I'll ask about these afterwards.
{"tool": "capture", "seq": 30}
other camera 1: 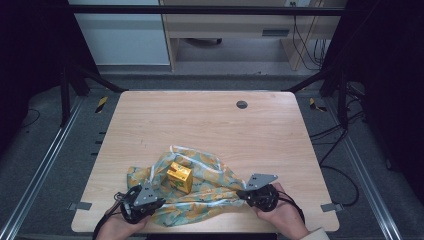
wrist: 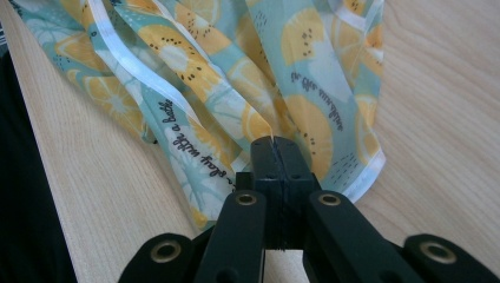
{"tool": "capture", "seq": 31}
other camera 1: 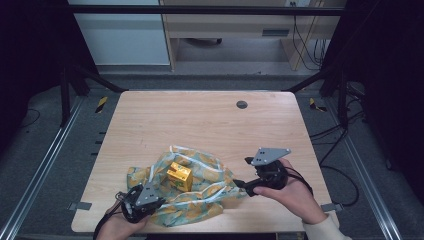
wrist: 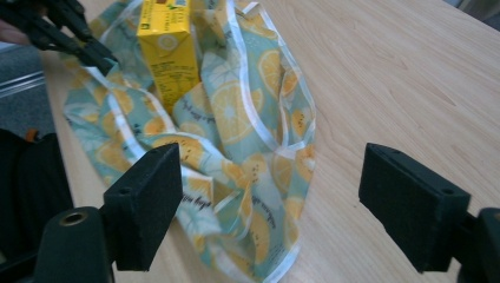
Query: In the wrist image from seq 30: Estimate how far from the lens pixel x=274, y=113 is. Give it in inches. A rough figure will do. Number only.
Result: 5
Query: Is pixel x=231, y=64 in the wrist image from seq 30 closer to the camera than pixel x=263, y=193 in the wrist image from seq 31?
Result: Yep
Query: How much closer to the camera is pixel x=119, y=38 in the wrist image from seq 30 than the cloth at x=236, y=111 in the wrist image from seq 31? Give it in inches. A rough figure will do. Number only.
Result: 2
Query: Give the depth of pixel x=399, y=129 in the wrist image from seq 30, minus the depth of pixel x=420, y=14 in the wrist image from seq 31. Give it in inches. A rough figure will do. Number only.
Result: -10
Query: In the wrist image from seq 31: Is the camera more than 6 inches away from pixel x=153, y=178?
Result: Nope
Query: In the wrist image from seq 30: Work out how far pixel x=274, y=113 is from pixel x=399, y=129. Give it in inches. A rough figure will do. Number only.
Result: 3
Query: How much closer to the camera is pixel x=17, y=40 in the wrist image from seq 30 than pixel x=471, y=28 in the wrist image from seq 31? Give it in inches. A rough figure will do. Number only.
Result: 8
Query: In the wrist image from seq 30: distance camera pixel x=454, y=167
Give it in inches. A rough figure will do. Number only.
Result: 6
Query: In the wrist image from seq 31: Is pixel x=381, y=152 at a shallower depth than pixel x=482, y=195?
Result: Yep
